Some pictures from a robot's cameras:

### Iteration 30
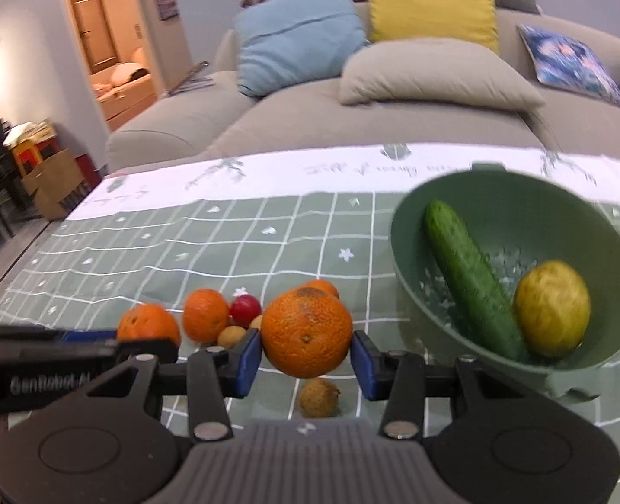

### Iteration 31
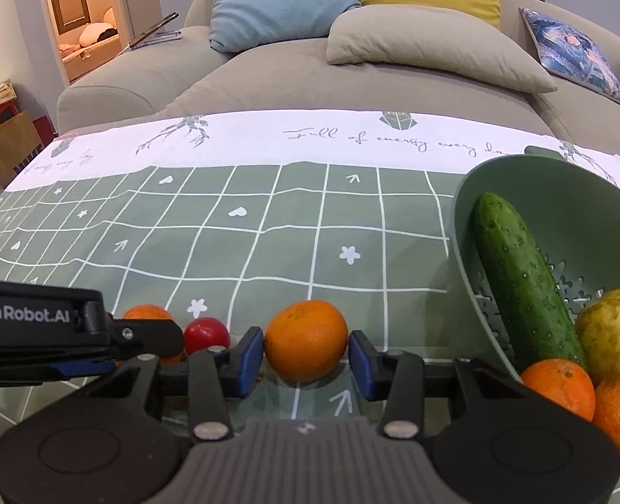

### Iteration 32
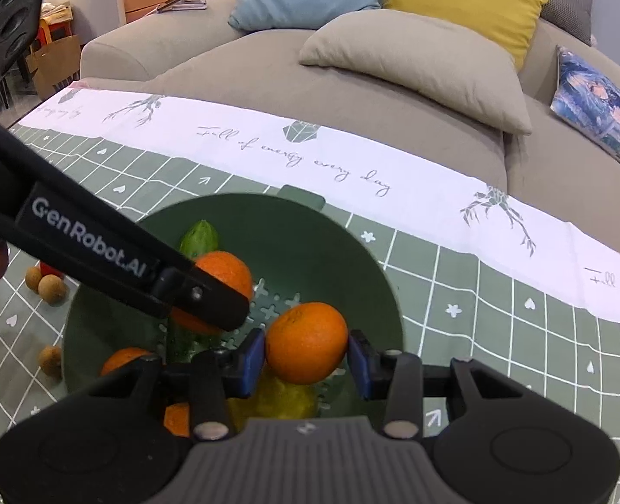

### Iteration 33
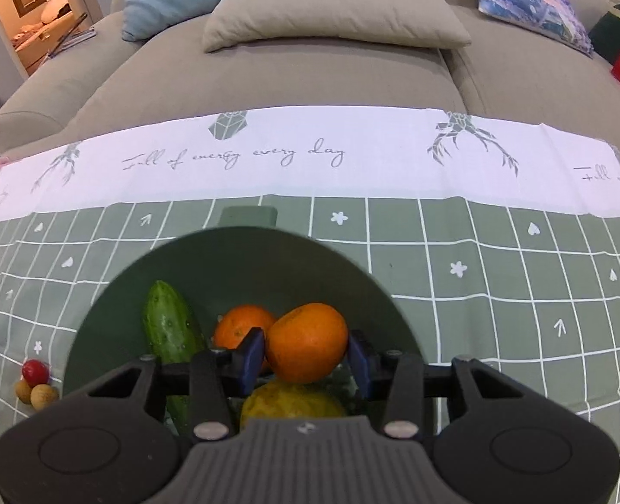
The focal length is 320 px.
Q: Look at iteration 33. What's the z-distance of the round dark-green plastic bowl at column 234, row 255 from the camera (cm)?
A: 18.5 cm
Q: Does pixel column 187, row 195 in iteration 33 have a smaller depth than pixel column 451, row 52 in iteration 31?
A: Yes
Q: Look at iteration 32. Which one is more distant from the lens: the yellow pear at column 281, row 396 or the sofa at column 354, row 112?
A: The sofa
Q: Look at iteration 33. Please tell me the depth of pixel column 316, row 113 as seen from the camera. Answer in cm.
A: 35.9 cm
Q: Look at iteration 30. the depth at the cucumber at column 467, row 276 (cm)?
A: 20.9 cm
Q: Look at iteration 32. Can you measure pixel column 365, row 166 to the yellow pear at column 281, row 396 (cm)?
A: 29.9 cm
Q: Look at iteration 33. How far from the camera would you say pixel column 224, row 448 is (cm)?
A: 4.7 cm
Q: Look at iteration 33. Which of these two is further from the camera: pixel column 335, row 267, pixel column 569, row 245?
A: Pixel column 569, row 245
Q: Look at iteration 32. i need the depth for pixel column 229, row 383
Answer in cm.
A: 9.1 cm
